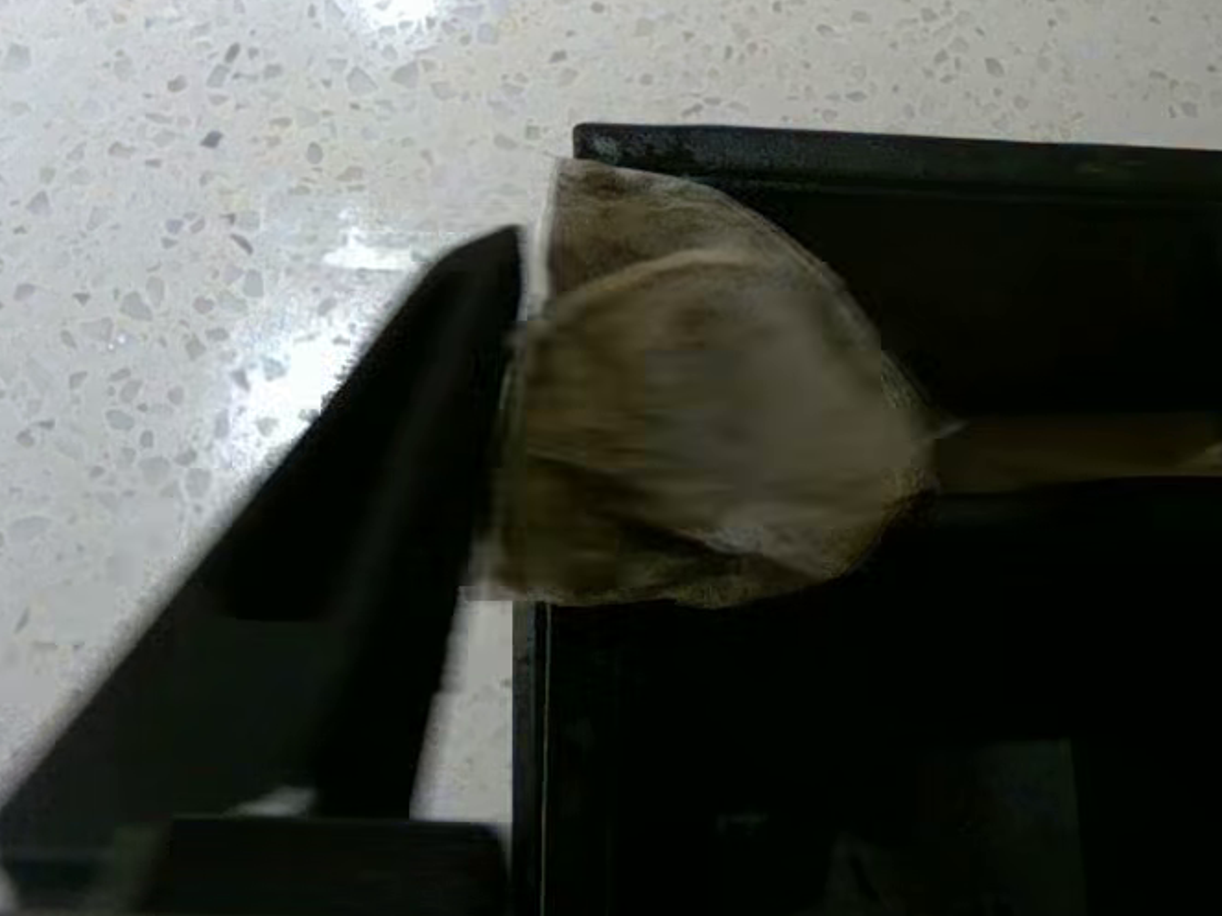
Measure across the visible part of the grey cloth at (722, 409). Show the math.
Real size ≈ 3.4 cm
Opposite edges: (689, 604), (757, 215)
Size in the image = √((757 - 689)² + (604 - 215)²) = 395 px
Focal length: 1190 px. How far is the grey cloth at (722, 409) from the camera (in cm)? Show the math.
Distance from the camera = focal length · real size / size in the image = 1190 · 3.4 / 395 = 10.2 cm
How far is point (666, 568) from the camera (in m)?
0.10
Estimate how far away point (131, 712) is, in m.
0.07
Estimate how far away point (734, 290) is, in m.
0.10
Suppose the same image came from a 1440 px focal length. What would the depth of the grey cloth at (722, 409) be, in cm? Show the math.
Distance from the camera = focal length · real size / size in the image = 1440 · 3.4 / 395 = 12.4 cm
